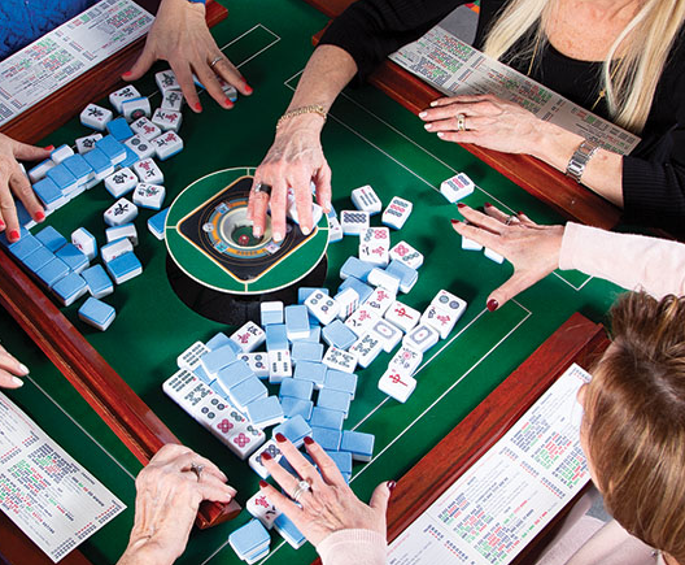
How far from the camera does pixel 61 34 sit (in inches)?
93.5

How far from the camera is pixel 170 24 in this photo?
2.29m

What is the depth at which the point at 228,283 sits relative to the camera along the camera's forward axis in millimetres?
1967

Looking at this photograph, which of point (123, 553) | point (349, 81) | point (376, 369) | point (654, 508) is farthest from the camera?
point (349, 81)

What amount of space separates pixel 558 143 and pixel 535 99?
0.19m

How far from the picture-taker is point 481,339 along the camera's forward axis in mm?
1986

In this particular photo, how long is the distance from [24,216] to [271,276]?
505 millimetres

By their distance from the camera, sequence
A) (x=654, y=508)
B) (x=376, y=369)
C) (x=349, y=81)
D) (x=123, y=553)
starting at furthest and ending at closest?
(x=349, y=81), (x=376, y=369), (x=123, y=553), (x=654, y=508)

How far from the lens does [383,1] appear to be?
7.71 feet

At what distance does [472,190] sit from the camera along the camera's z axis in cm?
219

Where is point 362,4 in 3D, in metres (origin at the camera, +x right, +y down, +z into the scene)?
(0.04, -0.59, 2.33)

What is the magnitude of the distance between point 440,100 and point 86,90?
2.45 ft

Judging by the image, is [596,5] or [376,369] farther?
[596,5]

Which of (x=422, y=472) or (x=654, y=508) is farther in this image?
(x=422, y=472)

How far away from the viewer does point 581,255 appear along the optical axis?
2.02m

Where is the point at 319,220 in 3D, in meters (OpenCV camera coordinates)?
(-0.05, -0.12, 2.06)

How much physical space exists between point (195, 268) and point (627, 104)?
102cm

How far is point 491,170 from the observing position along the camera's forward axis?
2.24 metres

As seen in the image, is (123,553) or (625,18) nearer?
(123,553)

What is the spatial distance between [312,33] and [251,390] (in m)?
0.97

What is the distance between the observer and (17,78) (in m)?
2.27

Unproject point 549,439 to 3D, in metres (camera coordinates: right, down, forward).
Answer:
(0.34, 0.26, 1.87)

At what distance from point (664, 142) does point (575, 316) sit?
1.60 ft
